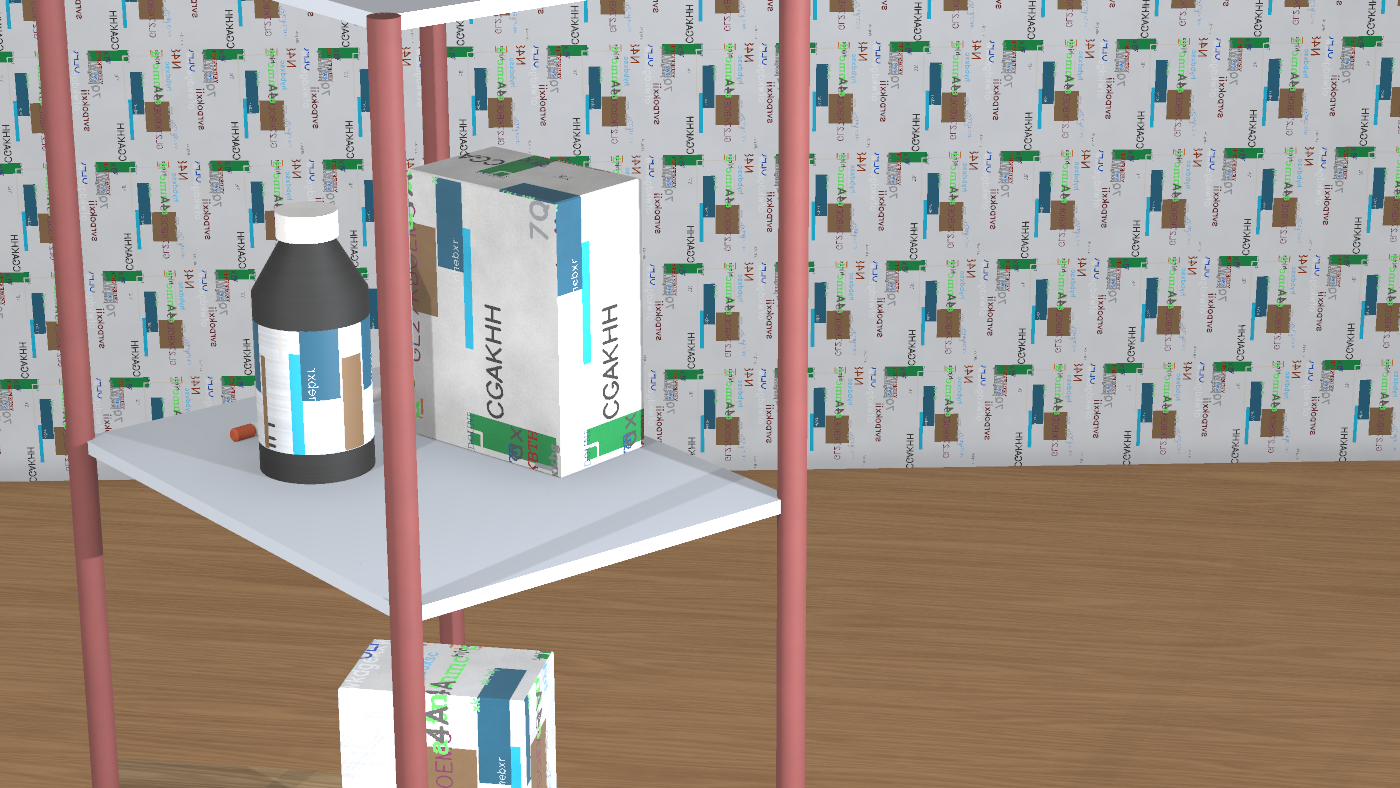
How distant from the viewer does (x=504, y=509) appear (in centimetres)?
146.9

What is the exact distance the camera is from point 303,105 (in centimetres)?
426.6

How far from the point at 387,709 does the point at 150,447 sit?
17.6 cm

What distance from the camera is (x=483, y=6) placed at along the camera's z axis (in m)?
1.299

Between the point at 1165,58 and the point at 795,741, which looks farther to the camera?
the point at 1165,58

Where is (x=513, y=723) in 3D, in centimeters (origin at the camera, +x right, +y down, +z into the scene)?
(-9.2, 16.3, 153.9)

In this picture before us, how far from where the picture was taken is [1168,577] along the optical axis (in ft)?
13.335

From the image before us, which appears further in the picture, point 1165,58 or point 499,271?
point 1165,58

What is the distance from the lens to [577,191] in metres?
1.483

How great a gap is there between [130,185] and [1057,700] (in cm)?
149.5

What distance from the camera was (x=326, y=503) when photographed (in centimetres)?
147.7

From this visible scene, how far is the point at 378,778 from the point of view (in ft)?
5.126

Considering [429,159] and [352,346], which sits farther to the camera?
[429,159]

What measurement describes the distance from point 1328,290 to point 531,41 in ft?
3.854

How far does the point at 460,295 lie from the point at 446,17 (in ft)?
0.846

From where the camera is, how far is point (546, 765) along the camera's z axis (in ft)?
5.219

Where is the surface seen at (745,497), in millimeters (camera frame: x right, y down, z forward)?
(22, 49, 1483)

